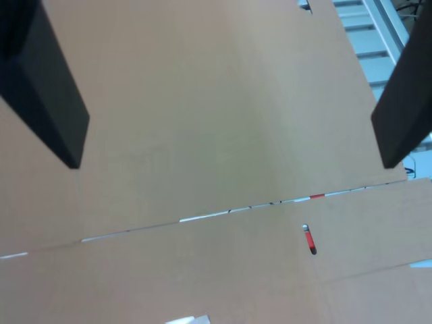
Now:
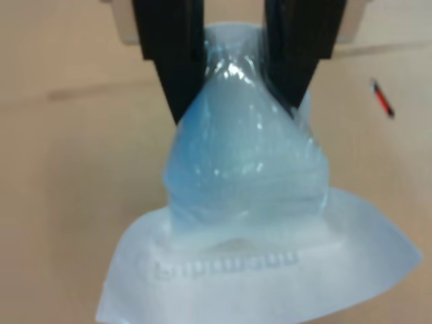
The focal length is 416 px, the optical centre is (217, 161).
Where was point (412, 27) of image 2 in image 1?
[343, 172]
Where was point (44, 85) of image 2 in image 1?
[77, 229]
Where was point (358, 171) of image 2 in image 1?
[279, 297]
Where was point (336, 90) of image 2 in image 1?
[275, 230]
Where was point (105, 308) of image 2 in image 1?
out of view
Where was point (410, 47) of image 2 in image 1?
[337, 191]
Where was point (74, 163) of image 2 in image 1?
[94, 289]
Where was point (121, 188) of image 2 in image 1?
[122, 309]
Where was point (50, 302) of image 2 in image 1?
out of view
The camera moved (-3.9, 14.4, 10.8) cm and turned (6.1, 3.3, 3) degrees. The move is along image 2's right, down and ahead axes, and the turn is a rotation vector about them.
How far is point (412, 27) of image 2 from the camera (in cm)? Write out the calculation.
Match in image 1: (343, 172)
Lens distortion: small
Corrected for the turn = (343, 172) rotated by (-6.1, -3.3, -3) degrees = (320, 210)
Disparity in y = 210 - 27 = 183 px
Pixels from centre = 210 - 161 = 49 px
Depth = (focal length · move down - pixels from centre · move ahead) / disparity = (416 · 14.4 - 49 · 10.8) / 183 = (5990.4 - 529.2) / 183 = 5461.2 / 183 = 29.8 cm
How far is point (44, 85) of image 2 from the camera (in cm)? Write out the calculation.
Match in image 1: (77, 229)
Lens distortion: small
Corrected for the turn = (77, 229) rotated by (-6.1, -3.3, -3) degrees = (51, 286)
Disparity in y = 286 - 85 = 201 px
Pixels from centre = 286 - 161 = 125 px
Depth = (focal length · move down - pixels from centre · move ahead) / disparity = (416 · 14.4 - 125 · 10.8) / 201 = (5990.4 - 1350) / 201 = 4640.4 / 201 = 23.1 cm
